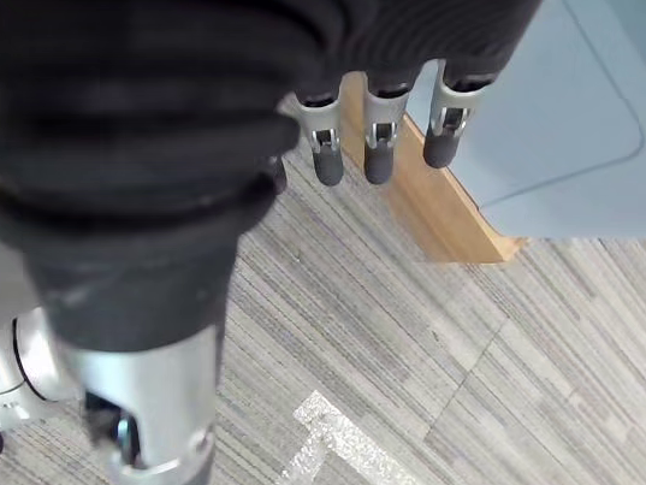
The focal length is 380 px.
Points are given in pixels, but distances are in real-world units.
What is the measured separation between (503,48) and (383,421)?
2.611 ft

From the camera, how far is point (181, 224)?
73 mm

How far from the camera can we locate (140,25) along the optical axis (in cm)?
6.2

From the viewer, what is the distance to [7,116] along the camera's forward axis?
6.6 centimetres

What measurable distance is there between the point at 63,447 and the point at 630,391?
1.286m

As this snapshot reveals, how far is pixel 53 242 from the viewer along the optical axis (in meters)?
0.069

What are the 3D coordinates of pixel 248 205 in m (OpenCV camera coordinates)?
(-0.016, -0.008, 0.081)

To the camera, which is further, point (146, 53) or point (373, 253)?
point (373, 253)

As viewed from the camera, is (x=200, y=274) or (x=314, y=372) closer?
(x=200, y=274)

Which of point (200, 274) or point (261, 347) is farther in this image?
point (261, 347)

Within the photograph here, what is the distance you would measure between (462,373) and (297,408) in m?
0.379

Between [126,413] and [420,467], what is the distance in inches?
33.95

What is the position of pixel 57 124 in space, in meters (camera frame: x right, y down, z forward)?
(-0.046, -0.020, 0.065)

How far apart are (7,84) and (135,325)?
0.163 feet

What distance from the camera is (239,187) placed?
79mm

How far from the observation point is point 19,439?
55.1 cm

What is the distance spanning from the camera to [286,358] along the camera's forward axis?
0.719m

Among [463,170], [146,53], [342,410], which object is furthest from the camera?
[342,410]

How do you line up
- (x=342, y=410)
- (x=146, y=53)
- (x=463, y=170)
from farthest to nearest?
(x=342, y=410) > (x=463, y=170) > (x=146, y=53)

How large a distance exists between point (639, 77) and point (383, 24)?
0.337 m

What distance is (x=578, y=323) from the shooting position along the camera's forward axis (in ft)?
3.179

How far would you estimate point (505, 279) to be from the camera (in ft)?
2.956

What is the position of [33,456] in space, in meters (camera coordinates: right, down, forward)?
(-0.436, 0.322, 0.556)
